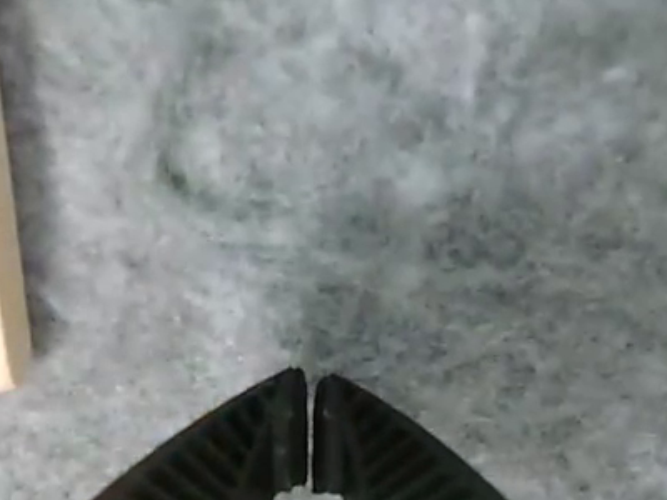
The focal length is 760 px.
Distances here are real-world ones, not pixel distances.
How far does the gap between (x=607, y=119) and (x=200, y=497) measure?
0.260 feet

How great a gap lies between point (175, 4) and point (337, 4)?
0.023 m

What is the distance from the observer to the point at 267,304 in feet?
0.404

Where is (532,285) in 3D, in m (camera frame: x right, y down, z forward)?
(0.032, 0.006, 0.122)

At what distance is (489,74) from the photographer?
11.2 cm

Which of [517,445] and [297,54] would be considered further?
[517,445]

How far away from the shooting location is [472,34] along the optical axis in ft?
0.362

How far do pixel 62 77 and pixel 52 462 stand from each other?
2.62 inches

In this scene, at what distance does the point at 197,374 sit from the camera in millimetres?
127

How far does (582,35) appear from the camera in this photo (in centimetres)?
11.0

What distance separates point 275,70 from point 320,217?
0.076 feet

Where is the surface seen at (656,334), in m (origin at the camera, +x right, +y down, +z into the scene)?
(0.053, 0.014, 0.125)

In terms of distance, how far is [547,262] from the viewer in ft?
0.397

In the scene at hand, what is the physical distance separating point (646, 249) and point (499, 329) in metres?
0.026

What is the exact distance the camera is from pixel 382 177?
0.117 meters

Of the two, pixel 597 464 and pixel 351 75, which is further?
pixel 597 464

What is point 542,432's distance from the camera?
0.131m

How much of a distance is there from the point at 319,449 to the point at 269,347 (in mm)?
19

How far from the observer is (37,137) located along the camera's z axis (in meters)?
0.115

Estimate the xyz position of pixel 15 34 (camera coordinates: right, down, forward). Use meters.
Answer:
(-0.046, -0.031, 0.111)
